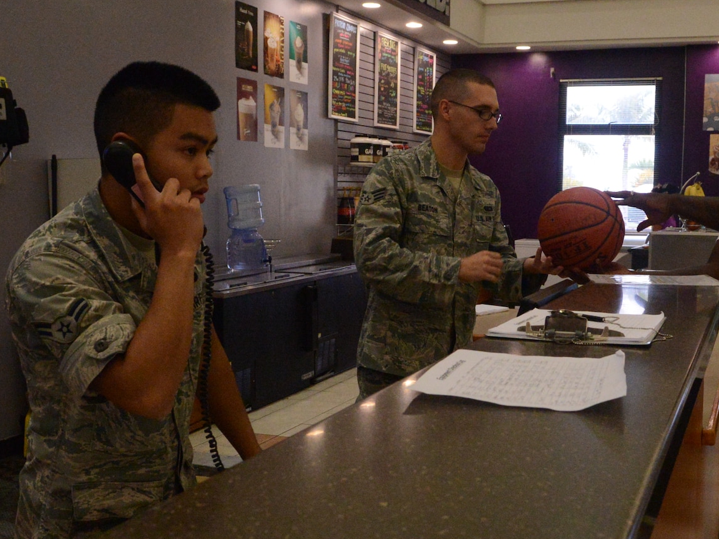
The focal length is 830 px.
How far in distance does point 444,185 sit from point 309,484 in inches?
75.7

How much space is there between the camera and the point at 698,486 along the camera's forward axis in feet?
7.62

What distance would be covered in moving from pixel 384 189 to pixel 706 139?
7.97 metres

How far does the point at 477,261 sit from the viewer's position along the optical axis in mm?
2231

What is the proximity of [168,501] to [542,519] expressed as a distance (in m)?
0.44

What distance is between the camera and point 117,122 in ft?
5.05

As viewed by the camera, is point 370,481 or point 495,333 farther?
point 495,333

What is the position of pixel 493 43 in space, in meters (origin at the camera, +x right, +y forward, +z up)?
(1.62, 10.01, 2.73)

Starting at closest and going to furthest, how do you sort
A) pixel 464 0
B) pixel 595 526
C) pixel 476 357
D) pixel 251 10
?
pixel 595 526 → pixel 476 357 → pixel 251 10 → pixel 464 0

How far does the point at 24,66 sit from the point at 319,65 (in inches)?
129

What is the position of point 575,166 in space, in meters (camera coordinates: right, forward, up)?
(2.70, 10.28, 1.29)

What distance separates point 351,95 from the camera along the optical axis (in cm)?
798

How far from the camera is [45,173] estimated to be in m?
4.89

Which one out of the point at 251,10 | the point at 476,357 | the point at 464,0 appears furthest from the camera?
the point at 464,0

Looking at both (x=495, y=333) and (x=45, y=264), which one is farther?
(x=495, y=333)

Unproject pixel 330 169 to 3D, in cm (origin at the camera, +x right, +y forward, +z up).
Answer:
(-26, 782, 93)

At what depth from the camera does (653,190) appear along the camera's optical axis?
9.11m

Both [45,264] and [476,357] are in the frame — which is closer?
[45,264]

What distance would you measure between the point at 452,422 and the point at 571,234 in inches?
47.4

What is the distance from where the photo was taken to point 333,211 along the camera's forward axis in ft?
25.9

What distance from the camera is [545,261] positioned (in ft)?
8.25

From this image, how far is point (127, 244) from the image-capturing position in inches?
60.9

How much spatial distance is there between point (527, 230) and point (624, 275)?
668cm
